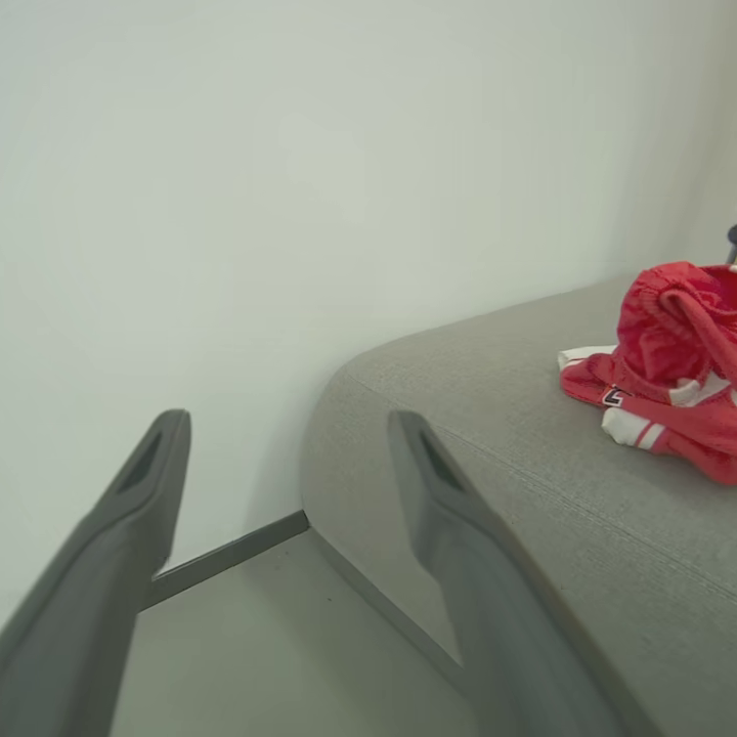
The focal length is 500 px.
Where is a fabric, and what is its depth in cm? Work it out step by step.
Pixel: (710, 385)
Endpoints: (676, 263), (732, 484)
Apparent size = √((732 - 676)² + (484 - 263)²) = 228 px
Physical size ≈ 15.9 cm
Depth = focal length · physical size / apparent size = 500 · 15.9 / 228 = 34.9 cm
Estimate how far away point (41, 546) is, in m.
0.518
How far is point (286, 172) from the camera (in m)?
0.510
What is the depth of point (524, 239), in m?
0.795
